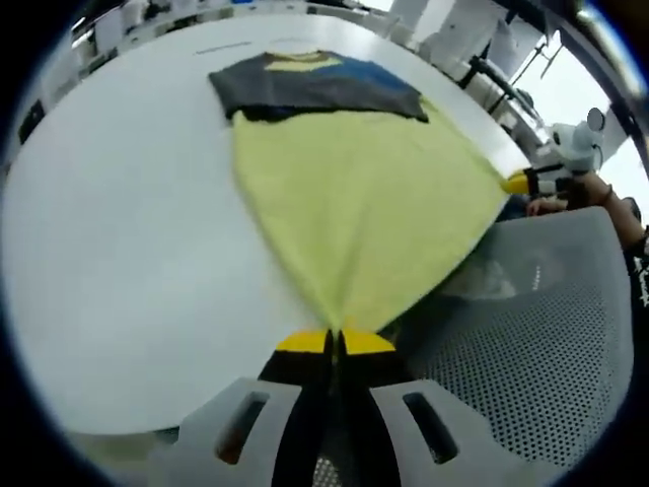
How far away from the viewer does the shirt near (354, 192) sit?
1) 6.8 inches 2) 13.0 inches 3) 46.8 inches 4) 24.6 inches
1)
How far off is point (438, 85) from whoever took this picture?
1) 23.6 inches 2) 16.2 inches 3) 11.1 inches 4) 7.6 inches
2)
Would point (469, 163) be farther from the viewpoint than point (271, 84)?
1) Yes 2) No
1)
Okay, point (213, 370) versus point (177, 169): which one's closer to the camera?
1) point (213, 370) 2) point (177, 169)
1)
Tell me the distance from the camera to point (201, 286).
1) 3.1 inches 2) 2.1 inches 3) 6.7 inches 4) 4.6 inches
4)
What's the camera depth reading for point (284, 144)?
1) 15.1 inches 2) 3.3 inches 3) 7.0 inches 4) 1.5 inches
3)
Quick check: how far is point (271, 84) from the shirt near (354, 192)?
1) 7.3 inches 2) 3.9 inches 3) 13.8 inches
1)
